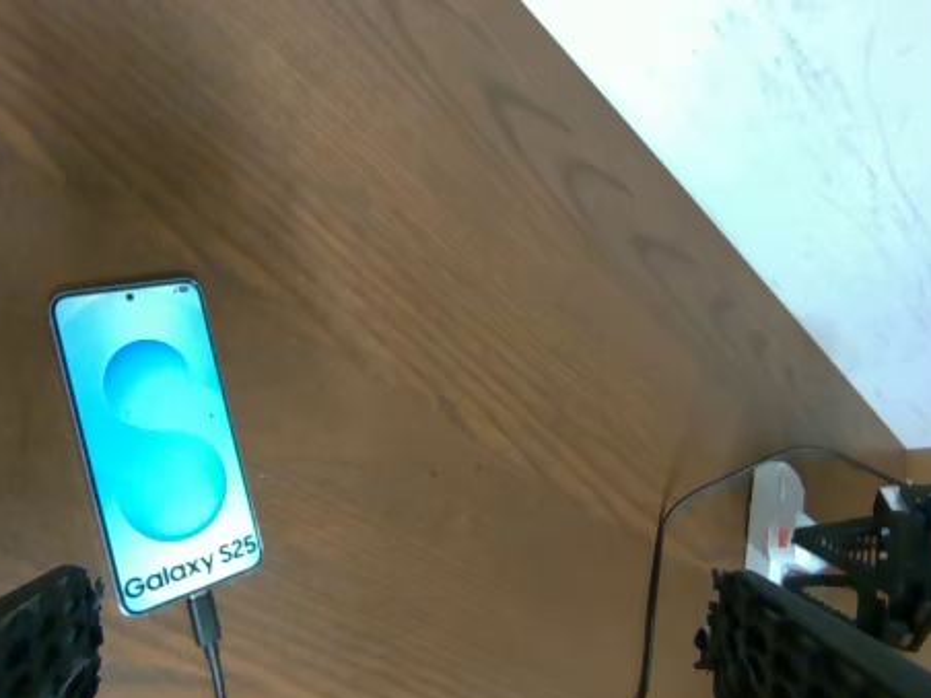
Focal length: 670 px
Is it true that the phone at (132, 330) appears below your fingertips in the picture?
no
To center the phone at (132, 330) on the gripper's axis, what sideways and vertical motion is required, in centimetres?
12.3 centimetres to the left / 4.6 centimetres down
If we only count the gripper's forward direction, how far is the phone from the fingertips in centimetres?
21.2 centimetres
